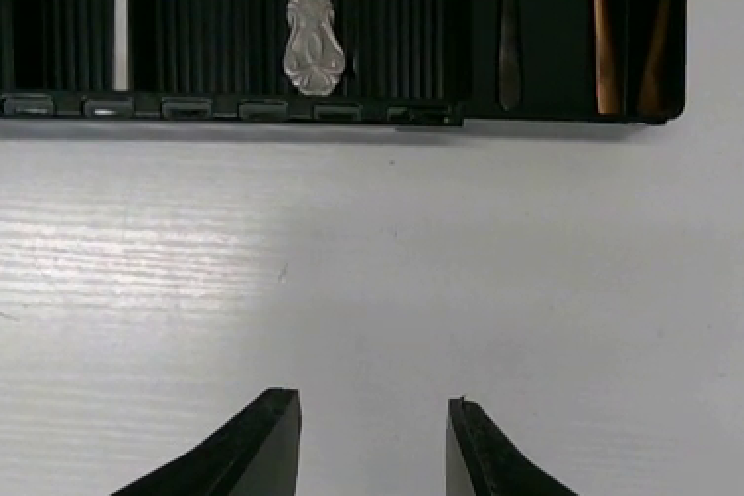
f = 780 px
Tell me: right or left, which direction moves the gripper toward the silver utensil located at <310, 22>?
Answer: left
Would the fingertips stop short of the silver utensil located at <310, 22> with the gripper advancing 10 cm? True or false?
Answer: True.
